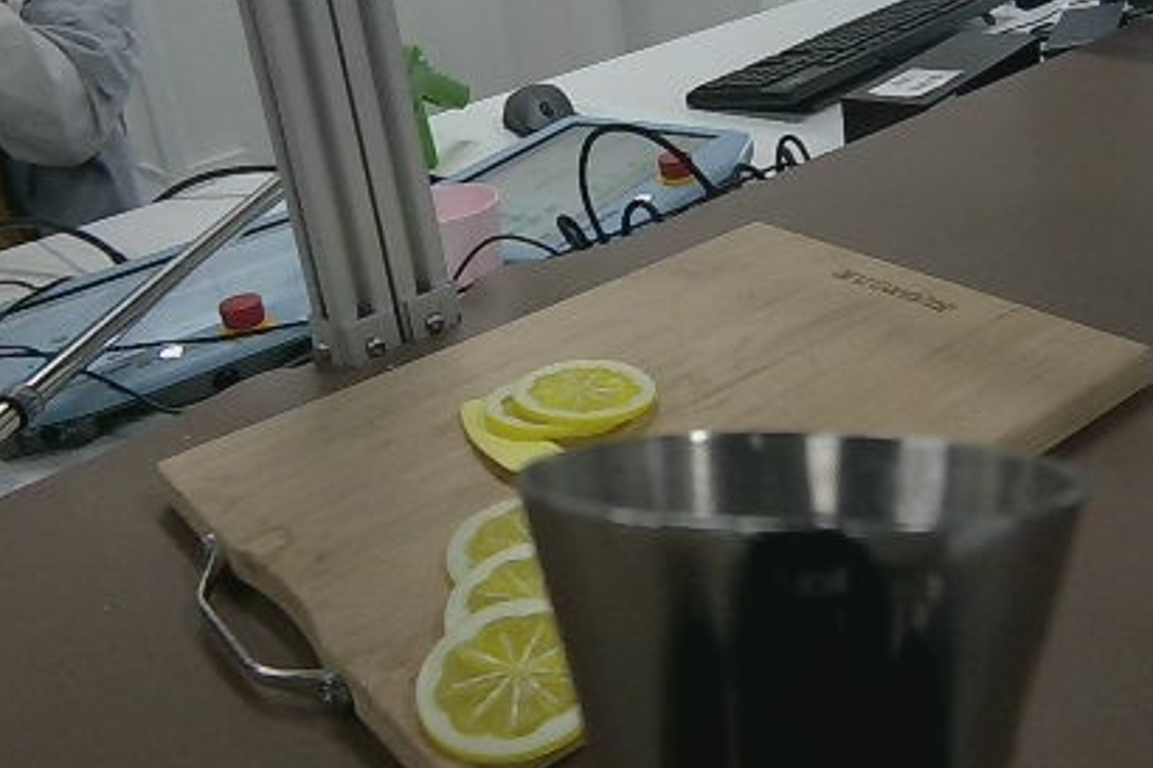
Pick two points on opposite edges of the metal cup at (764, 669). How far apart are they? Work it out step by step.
Actual size ≈ 4.7 cm
Edges: (575, 669), (1027, 669)
Size in the image = 1027 - 575 = 452 px
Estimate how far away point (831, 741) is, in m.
0.12
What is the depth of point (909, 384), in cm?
51.6
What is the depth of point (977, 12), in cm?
150.7
